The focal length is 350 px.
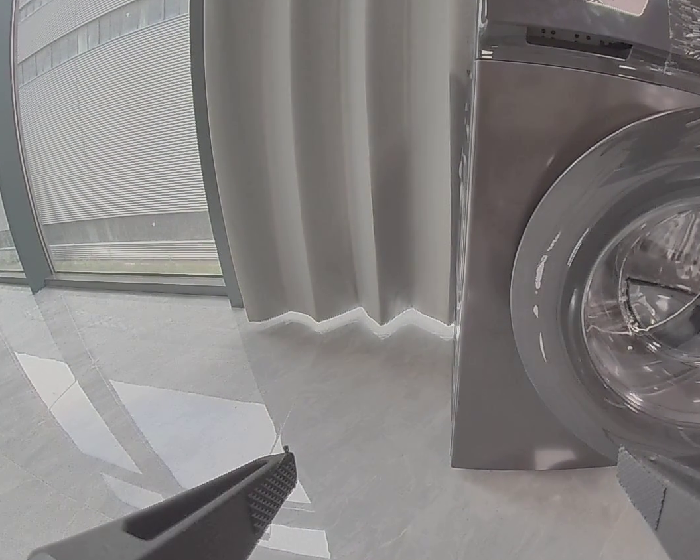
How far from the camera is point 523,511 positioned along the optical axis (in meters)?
0.519

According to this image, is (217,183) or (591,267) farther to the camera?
(217,183)

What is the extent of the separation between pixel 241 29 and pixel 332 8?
25.4 cm

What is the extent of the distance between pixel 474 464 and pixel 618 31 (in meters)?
0.739

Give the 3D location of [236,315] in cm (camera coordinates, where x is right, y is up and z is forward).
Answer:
(-42.9, -13.0, 131.7)

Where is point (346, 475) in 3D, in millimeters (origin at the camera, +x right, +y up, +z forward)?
(-25, -404, 674)

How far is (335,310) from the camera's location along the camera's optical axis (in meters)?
1.175

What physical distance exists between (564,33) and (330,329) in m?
1.043

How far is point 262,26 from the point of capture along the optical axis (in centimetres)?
81.4

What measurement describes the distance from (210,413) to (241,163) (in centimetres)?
68.5

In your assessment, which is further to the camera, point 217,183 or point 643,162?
point 217,183

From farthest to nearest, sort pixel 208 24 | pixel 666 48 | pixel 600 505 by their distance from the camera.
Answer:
pixel 208 24
pixel 600 505
pixel 666 48

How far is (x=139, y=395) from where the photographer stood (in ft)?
3.149

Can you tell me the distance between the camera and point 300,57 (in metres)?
0.825

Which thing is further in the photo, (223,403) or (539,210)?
(223,403)

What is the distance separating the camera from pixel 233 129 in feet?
3.118

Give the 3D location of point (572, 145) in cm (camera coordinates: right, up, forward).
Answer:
(24.1, 15.7, 31.9)

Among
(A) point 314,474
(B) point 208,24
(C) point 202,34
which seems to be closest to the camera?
(A) point 314,474

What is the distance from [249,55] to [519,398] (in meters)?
1.043

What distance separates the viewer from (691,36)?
0.206 meters

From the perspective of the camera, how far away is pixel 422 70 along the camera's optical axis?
2.599ft

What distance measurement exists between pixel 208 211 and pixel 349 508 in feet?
3.287

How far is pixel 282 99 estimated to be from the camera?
2.907 ft
